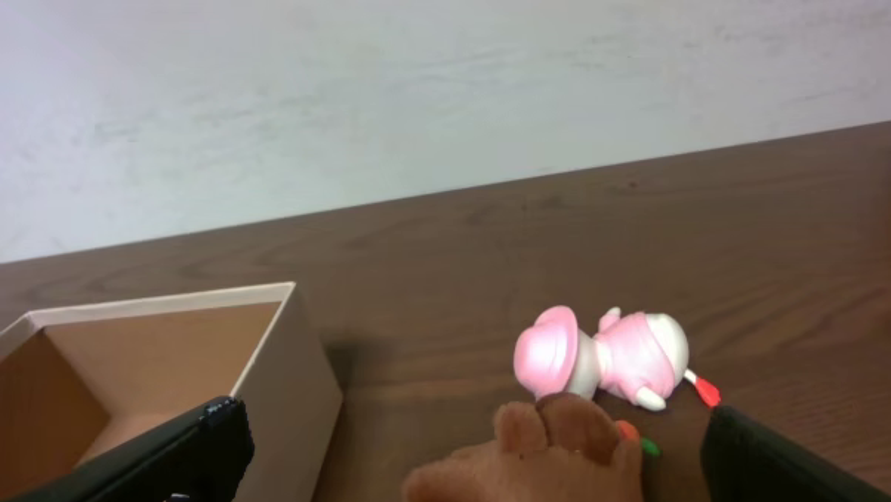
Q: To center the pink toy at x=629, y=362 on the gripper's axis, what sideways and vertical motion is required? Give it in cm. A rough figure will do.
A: right 10 centimeters, down 10 centimeters
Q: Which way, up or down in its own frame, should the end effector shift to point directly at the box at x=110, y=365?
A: down
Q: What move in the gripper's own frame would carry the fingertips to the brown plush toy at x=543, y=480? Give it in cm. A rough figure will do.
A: right 3 centimeters, down 8 centimeters, forward 6 centimeters
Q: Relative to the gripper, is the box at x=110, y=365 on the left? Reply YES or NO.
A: YES
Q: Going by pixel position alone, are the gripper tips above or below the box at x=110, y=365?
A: below
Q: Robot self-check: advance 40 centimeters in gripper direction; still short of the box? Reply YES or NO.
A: NO
